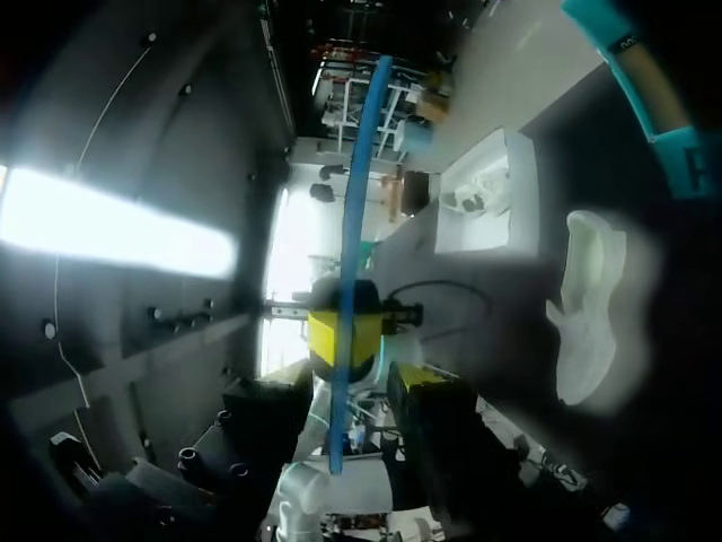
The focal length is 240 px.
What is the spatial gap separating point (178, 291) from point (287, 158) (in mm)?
3517

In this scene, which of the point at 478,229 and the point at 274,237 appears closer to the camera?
the point at 478,229

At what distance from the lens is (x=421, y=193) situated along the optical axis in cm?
146.4

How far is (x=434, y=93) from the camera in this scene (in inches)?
95.02

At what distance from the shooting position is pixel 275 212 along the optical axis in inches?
176.77

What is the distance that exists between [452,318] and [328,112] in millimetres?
4073

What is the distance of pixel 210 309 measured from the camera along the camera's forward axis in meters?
3.521

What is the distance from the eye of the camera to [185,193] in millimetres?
2406

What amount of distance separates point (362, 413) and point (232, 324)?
3020 millimetres

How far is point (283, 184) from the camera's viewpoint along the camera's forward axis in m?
4.561

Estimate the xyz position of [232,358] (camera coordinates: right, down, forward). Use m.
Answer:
(-2.512, 1.793, 4.284)

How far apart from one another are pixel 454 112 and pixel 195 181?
3.507m

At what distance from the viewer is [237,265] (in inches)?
173.76

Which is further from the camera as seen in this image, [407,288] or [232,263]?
[232,263]

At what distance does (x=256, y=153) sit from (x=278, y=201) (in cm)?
110.3

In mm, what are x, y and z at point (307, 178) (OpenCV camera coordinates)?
(-964, -1948, 4650)

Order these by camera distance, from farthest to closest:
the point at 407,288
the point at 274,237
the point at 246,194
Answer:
the point at 274,237 → the point at 246,194 → the point at 407,288

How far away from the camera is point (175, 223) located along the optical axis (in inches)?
86.14

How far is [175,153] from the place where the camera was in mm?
1971

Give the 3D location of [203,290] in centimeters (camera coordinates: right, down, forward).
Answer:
(-240.1, 29.5, 327.2)

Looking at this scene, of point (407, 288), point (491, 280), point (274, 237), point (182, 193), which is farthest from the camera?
point (274, 237)

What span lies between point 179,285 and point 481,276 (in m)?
3.427

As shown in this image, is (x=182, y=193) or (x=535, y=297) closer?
(x=535, y=297)
